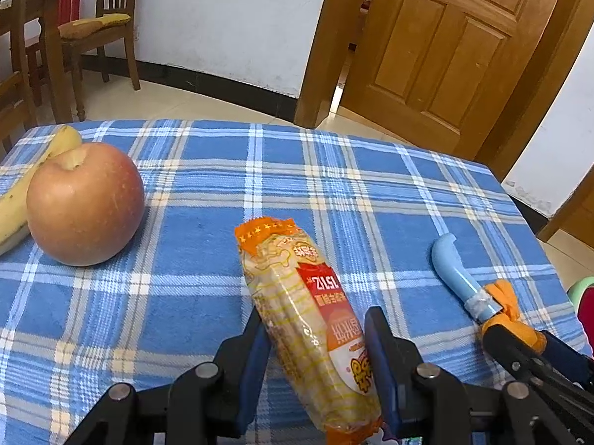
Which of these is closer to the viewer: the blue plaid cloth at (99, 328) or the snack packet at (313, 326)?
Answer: the snack packet
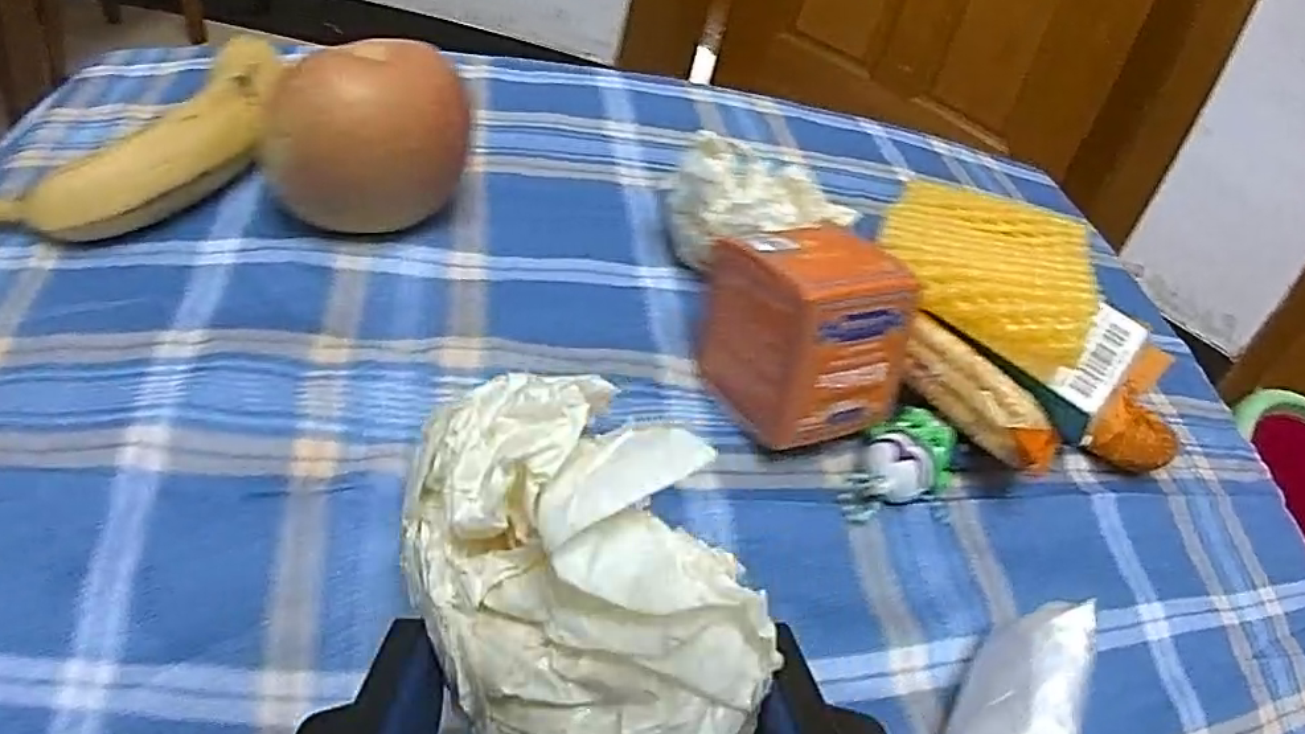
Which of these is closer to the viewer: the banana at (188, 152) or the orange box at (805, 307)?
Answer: the orange box
